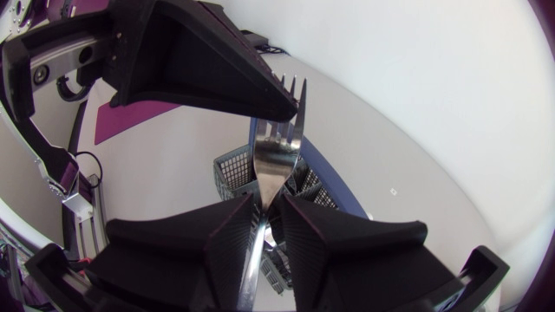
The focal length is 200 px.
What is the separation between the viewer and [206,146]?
472mm

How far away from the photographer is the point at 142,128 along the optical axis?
19.55 inches

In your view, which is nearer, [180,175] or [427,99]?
[180,175]

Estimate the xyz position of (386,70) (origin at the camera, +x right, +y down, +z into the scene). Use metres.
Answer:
(0.401, -0.260, 0.557)

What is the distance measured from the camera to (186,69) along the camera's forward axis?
8.1 centimetres

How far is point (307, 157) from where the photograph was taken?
0.608 ft

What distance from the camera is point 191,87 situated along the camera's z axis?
85 mm

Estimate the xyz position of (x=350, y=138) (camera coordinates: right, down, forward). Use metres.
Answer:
(0.232, -0.022, 0.530)

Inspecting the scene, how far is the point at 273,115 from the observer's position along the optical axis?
3.70 inches

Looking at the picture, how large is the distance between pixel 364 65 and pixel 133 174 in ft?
2.623

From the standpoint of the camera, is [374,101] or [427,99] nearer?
[427,99]

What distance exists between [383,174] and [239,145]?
1.248ft

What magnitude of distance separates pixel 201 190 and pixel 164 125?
0.254 metres

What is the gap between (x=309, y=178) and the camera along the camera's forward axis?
312 millimetres

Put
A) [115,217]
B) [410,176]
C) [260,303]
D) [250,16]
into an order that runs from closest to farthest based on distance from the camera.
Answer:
[260,303] → [115,217] → [410,176] → [250,16]

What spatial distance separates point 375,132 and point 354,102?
0.513 feet

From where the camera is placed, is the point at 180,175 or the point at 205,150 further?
the point at 205,150

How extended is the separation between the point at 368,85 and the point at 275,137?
2.235 feet

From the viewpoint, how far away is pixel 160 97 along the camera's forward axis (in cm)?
8.0

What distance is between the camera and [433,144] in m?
0.498

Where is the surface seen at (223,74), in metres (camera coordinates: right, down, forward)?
(-0.021, -0.032, 0.082)

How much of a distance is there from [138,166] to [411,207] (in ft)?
2.254

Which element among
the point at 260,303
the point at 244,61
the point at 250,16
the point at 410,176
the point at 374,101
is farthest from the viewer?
the point at 250,16
